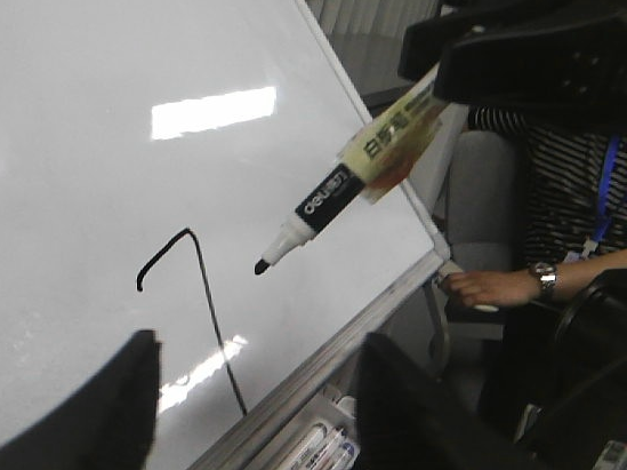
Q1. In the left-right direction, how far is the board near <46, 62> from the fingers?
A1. Approximately 0.123 metres to the left.

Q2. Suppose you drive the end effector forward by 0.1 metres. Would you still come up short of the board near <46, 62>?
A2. yes

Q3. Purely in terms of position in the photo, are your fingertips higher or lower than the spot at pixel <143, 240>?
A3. In the photo, the fingertips appear lower than the spot at pixel <143, 240>.

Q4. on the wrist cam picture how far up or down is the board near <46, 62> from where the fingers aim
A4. Looks like 0.036 metres up.

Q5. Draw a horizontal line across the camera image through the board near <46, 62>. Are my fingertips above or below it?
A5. The fingertips appear below the board near <46, 62> in the camera image.

